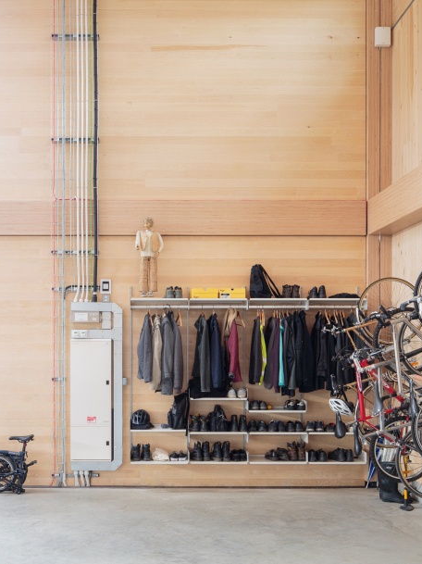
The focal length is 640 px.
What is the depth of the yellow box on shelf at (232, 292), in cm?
676.2
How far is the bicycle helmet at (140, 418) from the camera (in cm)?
675.4
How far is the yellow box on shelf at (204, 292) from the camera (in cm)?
673.4
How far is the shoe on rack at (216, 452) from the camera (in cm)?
673.0
